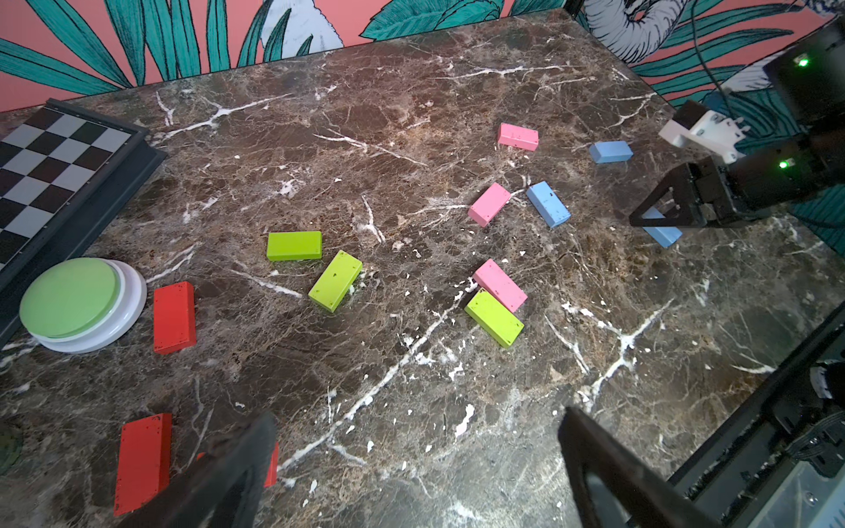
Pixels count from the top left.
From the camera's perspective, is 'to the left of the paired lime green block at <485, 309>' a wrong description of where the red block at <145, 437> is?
no

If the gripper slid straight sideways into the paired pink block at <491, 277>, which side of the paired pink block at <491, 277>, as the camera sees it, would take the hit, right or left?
left

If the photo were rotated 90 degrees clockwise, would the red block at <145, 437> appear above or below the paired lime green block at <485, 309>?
above

